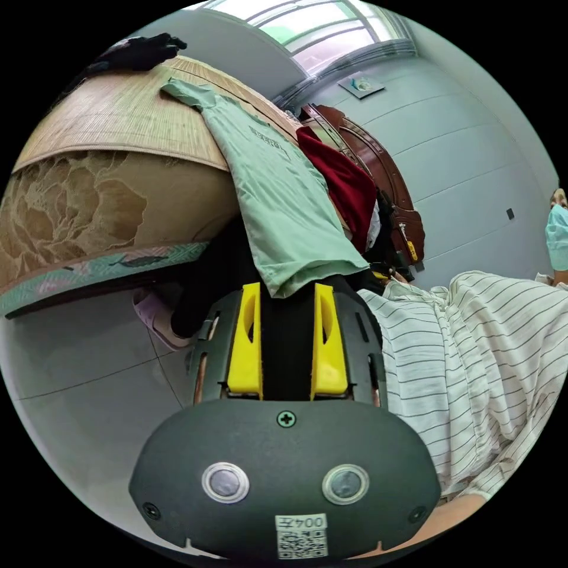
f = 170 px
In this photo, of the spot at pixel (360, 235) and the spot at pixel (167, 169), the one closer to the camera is the spot at pixel (167, 169).
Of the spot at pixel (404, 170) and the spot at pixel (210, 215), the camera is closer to the spot at pixel (210, 215).
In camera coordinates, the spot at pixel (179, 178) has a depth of 187 millimeters.
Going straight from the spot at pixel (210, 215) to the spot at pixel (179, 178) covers 106 millimeters.
